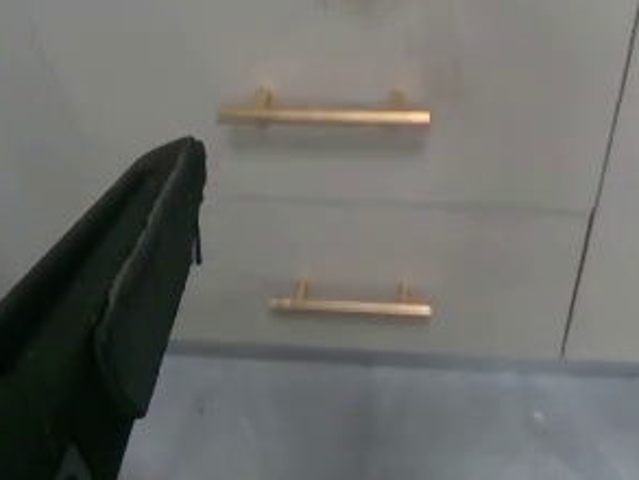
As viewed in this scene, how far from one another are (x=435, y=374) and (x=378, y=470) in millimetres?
124

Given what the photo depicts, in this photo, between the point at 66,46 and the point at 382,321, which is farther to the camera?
the point at 382,321

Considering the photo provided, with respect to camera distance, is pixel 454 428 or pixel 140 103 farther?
pixel 454 428

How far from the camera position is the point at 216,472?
80.7cm

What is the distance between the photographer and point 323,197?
0.649 metres

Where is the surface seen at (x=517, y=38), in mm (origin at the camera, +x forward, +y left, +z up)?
(496, -143, 147)

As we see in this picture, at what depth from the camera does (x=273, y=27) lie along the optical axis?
0.516 meters

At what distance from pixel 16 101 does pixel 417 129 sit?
0.323 m

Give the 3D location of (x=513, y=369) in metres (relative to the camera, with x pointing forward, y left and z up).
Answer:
(0.816, -0.223, -0.149)

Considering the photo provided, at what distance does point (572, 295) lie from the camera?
0.721m

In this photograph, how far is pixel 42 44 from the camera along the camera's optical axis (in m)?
0.557

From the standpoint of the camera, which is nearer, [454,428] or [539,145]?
[539,145]

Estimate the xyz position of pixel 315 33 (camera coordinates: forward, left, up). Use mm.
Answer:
(515, 3, 150)

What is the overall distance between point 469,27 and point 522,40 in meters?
0.040

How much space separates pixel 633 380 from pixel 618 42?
0.446 m

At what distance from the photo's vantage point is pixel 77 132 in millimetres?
626

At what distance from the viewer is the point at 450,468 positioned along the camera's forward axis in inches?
30.01

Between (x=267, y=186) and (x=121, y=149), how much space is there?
4.93 inches

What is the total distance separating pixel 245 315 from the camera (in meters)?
0.829

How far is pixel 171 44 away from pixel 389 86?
0.164 meters

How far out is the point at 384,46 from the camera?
51.7cm
